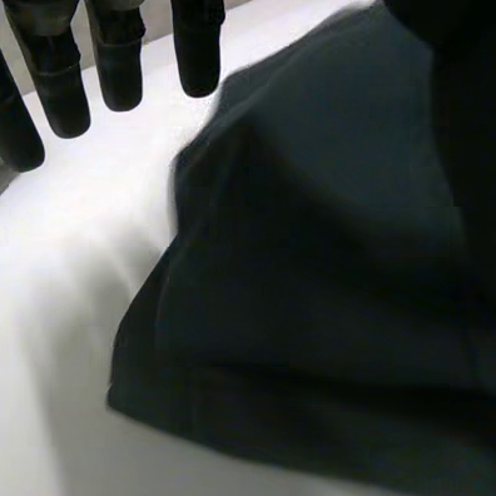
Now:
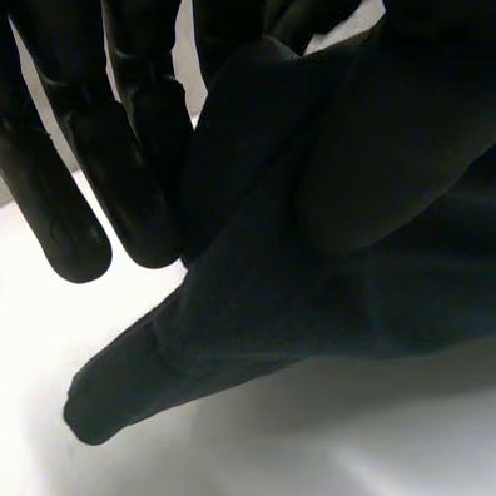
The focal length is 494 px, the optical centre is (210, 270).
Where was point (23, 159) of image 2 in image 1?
moved
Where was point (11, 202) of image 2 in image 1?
hidden
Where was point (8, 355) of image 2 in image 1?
[69, 212]
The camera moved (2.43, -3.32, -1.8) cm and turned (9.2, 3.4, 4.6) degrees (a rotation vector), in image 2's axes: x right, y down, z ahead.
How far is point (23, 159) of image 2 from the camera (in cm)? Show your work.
Match in image 1: it moved, so can't triangulate
Depth by eye ≈ 12.5 cm
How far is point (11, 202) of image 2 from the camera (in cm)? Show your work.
Match in image 1: hidden, so can't triangulate
Depth by eye ≈ 66.1 cm
